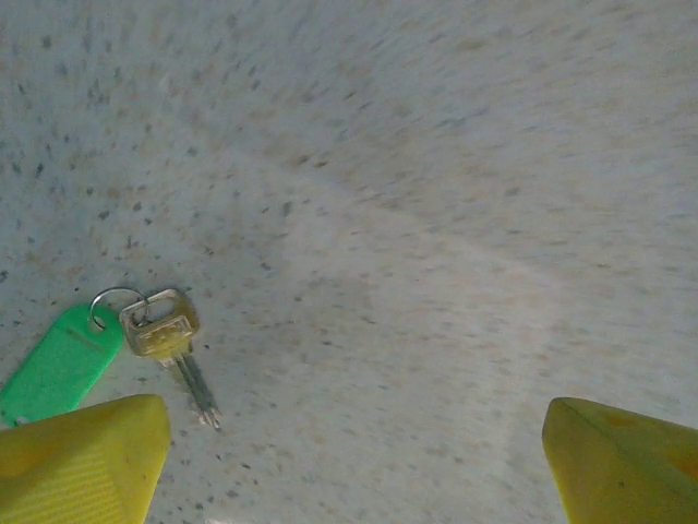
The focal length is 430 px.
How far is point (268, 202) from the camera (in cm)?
15.5
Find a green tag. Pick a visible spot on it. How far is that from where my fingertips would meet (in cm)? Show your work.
Where the fingertips would meet: pixel (354, 417), depth ≈ 9.3 cm
Green tag: pixel (71, 357), depth ≈ 14.1 cm
Forward = object depth - fingertip depth = 14.1 - 9.3 = 4.8 cm
Right of the fingertips ≈ -9.4 cm
Down from the fingertips ≈ -0.2 cm
Distance = √(forward² + right² + down²) = √(4.8² + (-9.4)² + (-0.2)²) = 10.6 cm
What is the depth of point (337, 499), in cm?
17.0
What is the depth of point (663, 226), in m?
0.200
